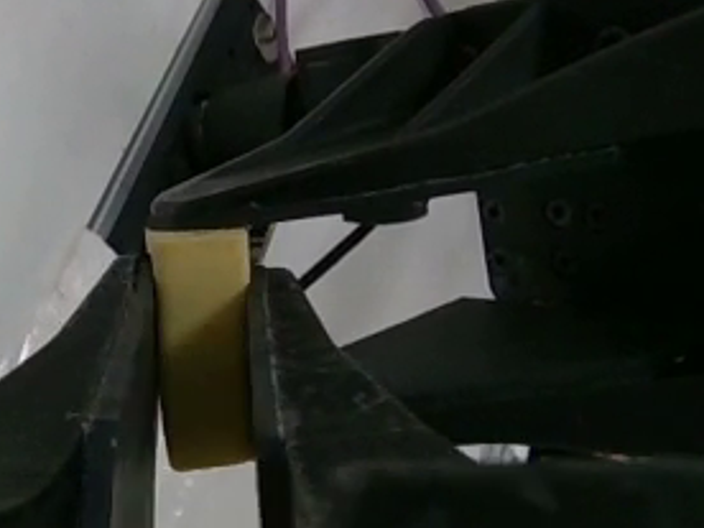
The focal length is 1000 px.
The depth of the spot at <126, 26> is 0.479 m.
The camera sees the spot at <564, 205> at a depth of 0.168 m.
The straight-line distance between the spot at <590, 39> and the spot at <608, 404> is 0.075 m.
